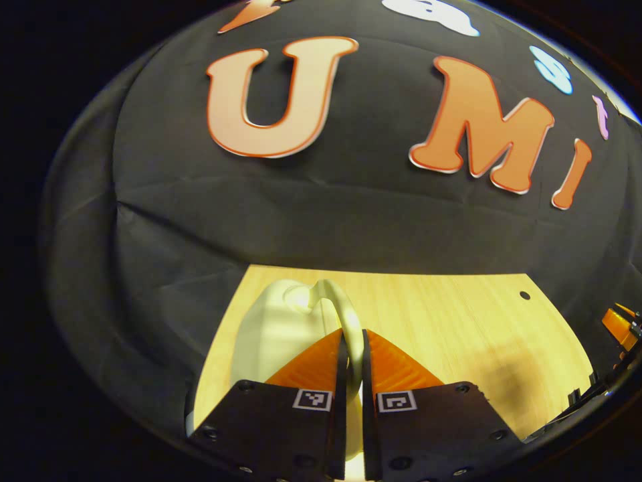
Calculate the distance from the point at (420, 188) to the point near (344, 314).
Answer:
approximately 39.0 centimetres
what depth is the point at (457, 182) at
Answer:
approximately 38.7 centimetres
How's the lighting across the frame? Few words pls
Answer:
Bright centre, very dark edges
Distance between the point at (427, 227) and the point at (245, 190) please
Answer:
approximately 45.5 centimetres
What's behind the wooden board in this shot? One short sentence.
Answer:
A dark, slightly creased backdrop with large cut-out letters on it.
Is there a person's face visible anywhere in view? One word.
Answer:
No
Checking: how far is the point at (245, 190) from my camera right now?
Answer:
approximately 46.1 centimetres
